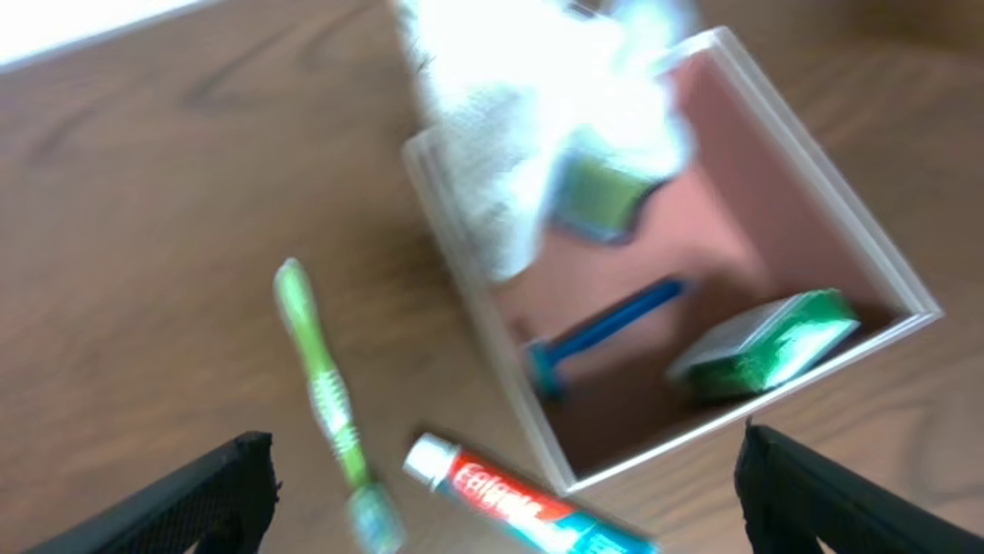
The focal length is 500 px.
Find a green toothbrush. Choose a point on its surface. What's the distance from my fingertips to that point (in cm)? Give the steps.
Where the fingertips would meet: pixel (490, 455), depth ≈ 9.5 cm
Green toothbrush: pixel (377, 525), depth ≈ 27.9 cm
Forward = object depth - fingertip depth = 27.9 - 9.5 = 18.4 cm
Right of the fingertips ≈ -6.6 cm
Down from the fingertips ≈ 10.5 cm
Distance = √(forward² + right² + down²) = √(18.4² + (-6.6)² + 10.5²) = 22.2 cm
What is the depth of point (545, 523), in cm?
26.5
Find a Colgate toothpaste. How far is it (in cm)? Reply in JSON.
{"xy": [558, 528], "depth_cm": 26.4}
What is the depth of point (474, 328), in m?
0.320
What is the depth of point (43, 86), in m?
0.389
